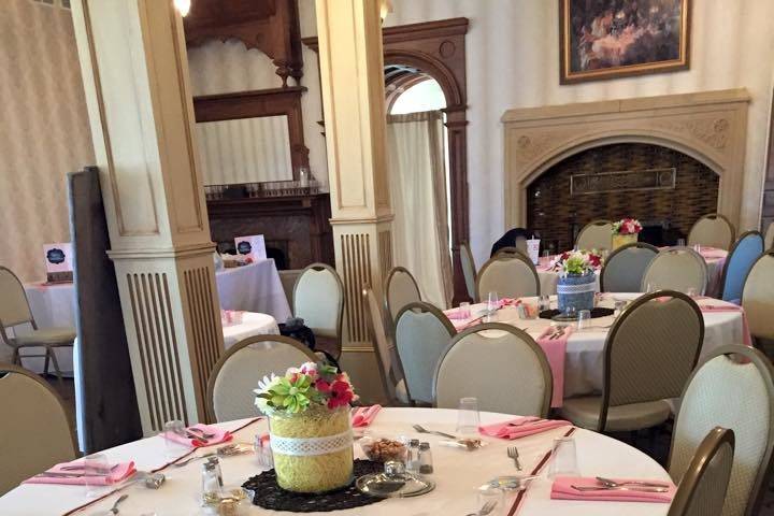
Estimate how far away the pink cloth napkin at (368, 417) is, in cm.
165.4
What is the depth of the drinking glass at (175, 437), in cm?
157.9
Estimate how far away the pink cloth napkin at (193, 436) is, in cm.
158.9
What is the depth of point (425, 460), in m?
1.322
